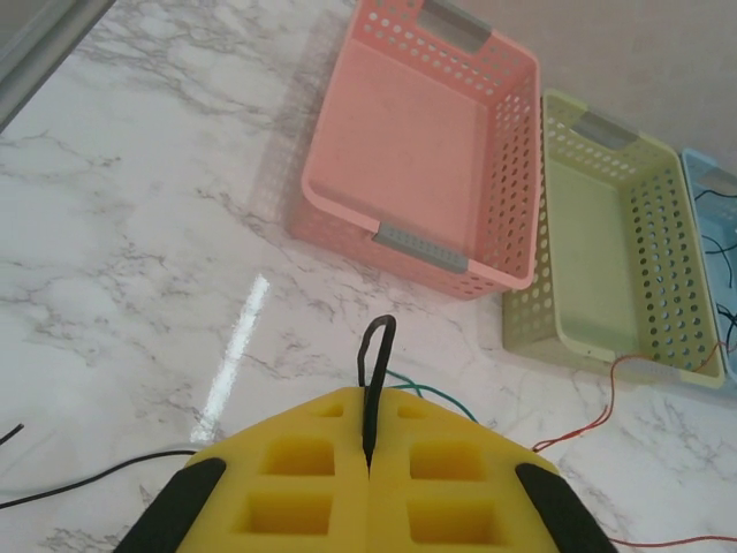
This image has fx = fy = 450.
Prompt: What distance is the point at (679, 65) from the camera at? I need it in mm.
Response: Approx. 535 mm

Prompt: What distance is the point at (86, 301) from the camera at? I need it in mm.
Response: Approx. 318 mm

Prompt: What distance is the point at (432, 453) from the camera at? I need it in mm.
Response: Approx. 72 mm

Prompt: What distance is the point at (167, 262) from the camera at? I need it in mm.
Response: Approx. 349 mm

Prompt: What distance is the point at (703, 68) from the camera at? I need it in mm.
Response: Approx. 533 mm

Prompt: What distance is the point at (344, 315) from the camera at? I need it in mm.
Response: Approx. 391 mm

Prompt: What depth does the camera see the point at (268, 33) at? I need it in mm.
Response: Approx. 466 mm

